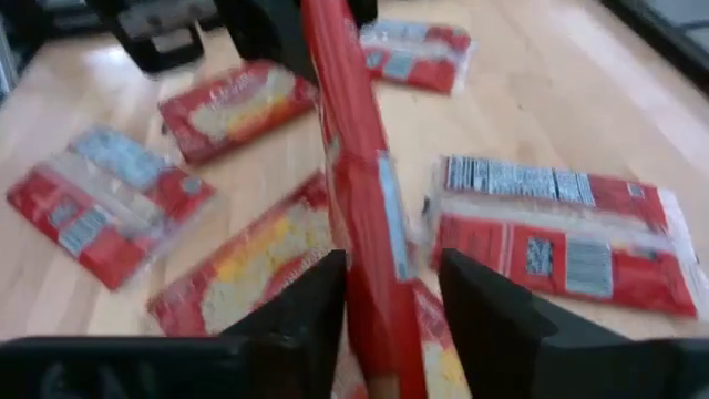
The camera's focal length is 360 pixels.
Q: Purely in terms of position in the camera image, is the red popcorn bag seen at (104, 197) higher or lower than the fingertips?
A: higher
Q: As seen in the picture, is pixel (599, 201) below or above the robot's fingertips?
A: above
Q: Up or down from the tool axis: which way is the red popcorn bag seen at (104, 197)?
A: down
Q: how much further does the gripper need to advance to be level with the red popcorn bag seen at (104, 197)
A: ~17.4 centimeters
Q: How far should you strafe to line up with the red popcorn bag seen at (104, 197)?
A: left 21.4 centimeters
